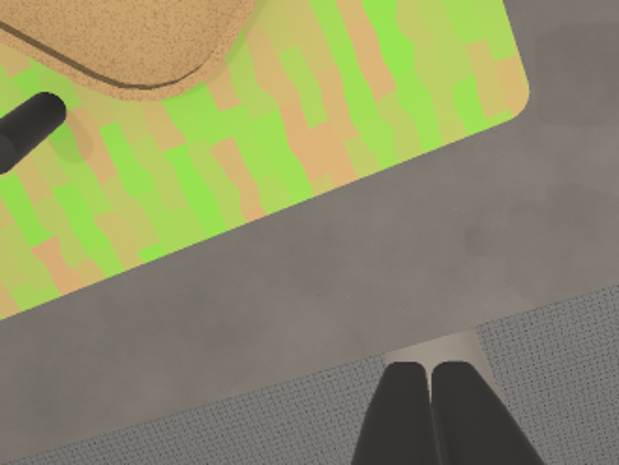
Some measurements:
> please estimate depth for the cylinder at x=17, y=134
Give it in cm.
30.0 cm
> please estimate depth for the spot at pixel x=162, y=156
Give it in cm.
36.5 cm
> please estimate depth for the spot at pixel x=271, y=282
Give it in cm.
39.8 cm
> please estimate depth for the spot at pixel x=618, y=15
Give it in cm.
33.5 cm
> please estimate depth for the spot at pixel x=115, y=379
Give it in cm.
42.4 cm
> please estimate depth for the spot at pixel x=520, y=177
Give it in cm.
37.2 cm
